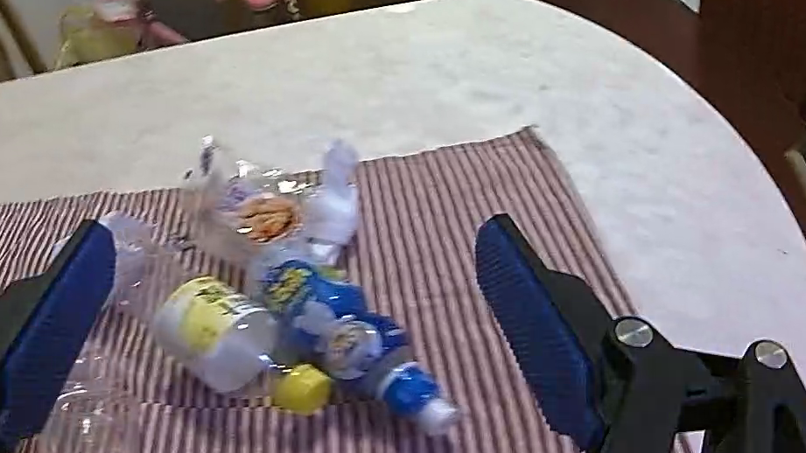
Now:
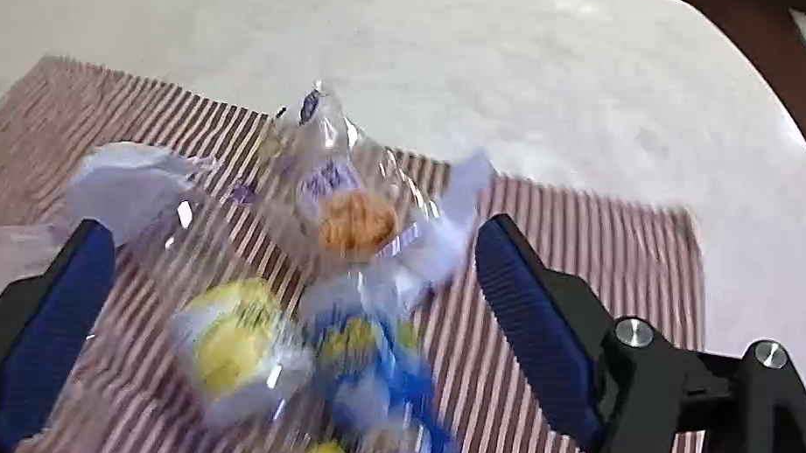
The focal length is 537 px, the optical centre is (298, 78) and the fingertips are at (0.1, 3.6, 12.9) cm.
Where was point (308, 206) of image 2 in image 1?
[228, 220]
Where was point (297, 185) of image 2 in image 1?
[216, 213]
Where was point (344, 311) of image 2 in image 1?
[276, 269]
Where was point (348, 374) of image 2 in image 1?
[296, 308]
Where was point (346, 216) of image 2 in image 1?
[257, 217]
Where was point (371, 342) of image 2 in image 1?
[305, 282]
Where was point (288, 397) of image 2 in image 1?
[264, 351]
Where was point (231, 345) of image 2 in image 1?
[203, 318]
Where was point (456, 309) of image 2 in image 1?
[369, 260]
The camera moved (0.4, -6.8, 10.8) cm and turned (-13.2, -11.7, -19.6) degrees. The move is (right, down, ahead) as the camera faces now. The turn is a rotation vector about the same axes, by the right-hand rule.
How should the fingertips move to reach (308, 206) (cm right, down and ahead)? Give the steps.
Same point in image 1: (228, 220)
Lens distortion: small
With the camera's turn undone = (228, 220) rotated by (13.2, 11.7, 19.6) degrees = (316, 82)
Parallax in y = 82 − 206 = -124 px
Pixels from centre = 82 − 78 = 4 px
Depth = (focal length × move down − pixels from centre × move ahead) ÷ parallax = (537 × (-6.8) − 4 × 10.8) ÷ (-124) = (-3651.6 − 43.2) ÷ (-124) = -3694.8 ÷ (-124) = 29.8 cm
Right of the camera = (x − centre x) × depth ÷ focal length = (308 − 298) × 29.8 ÷ 537 = 0.6 cm
Down from the camera = (y − centre y) × depth ÷ focal length = (206 − 78) × 29.8 ÷ 537 = 7.1 cm
From the fingertips = (right, down, depth) − fingertips = (0.6, 7.1, 29.8) − (0.1, 3.6, 12.9) = (0.5, 3.5, 16.9) cm
Would the fingertips close on that exact spot? no
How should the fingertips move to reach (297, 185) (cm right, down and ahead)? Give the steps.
Same point in image 1: (216, 213)
Lens distortion: small
With the camera's turn undone = (216, 213) rotated by (13.2, 11.7, 19.6) degrees = (307, 72)
Parallax in y = 72 − 185 = -113 px
Pixels from centre = 72 − 78 = -6 px
Depth = (focal length × move down − pixels from centre × move ahead) ÷ parallax = (537 × (-6.8) − (-6) × 10.8) ÷ (-113) = (-3651.6 − (-64.8)) ÷ (-113) = -3586.8 ÷ (-113) = 31.7 cm
Right of the camera ≈ -0.1 cm
Down from the camera ≈ 6.5 cm
From the fingertips = (right, down, depth) − fingertips = (-0.1, 6.5, 31.7) − (0.1, 3.6, 12.9) = (-0.2, 2.9, 18.8) cm
Would the fingertips close on that exact spot? no
